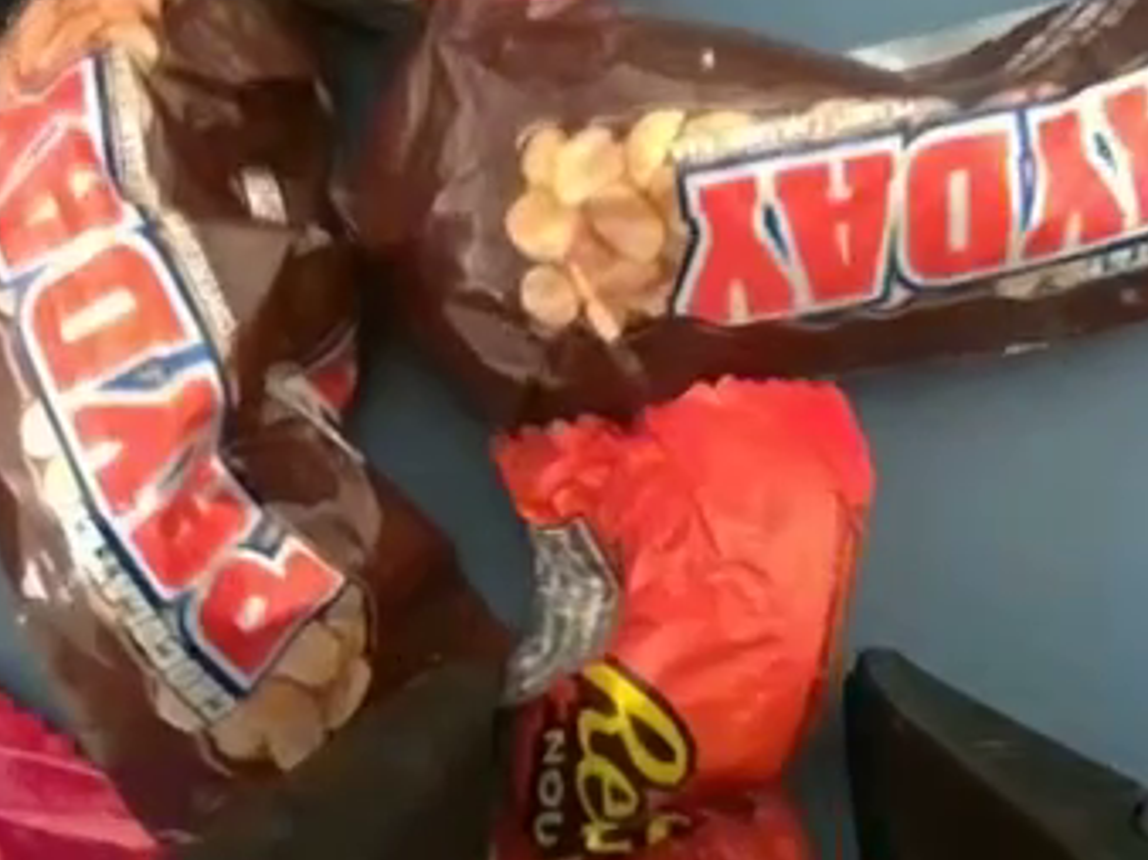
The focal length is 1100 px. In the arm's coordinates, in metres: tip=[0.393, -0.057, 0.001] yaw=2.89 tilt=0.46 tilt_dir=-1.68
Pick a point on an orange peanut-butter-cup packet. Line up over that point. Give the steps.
Orange peanut-butter-cup packet: at (647, 725)
Where the gripper would land: (677, 696)
Offset right in the image: about -0.003 m
Offset up in the image: about -0.001 m
Image right, in the arm's axes = (cos(yaw), sin(yaw)) = (cos(2.89), sin(2.89)) = (-0.969, 0.249)
Image up, in the arm's axes = (-sin(yaw), cos(yaw)) = (-0.249, -0.969)
Move = offset right * image right + offset up * image up = -0.003 * (-0.969, 0.249) + (-0.001) * (-0.249, -0.969) = (0.003, 0.000) m
New position = tip + move = (0.393, -0.057) + (0.003, 0.000) = (0.396, -0.057) m
Length of the move = sqrt(0.003^2 + 0.000^2) = 0.003 m
Lined up before the move (within 0.02 m)? 0.003 < 0.02, so yes
